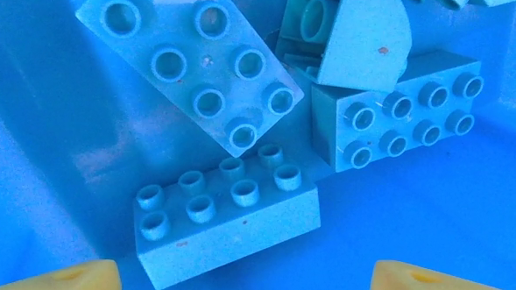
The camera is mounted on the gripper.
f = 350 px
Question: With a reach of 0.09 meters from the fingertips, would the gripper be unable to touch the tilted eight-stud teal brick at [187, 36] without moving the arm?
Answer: no

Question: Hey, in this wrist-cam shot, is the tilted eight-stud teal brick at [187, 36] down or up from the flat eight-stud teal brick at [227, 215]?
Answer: up

